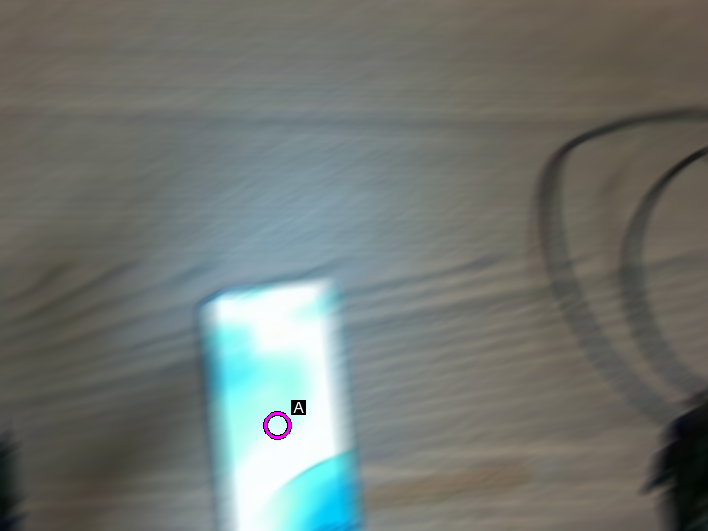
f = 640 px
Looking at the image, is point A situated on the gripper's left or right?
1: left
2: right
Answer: 1
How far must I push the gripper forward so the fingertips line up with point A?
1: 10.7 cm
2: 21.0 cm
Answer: 2
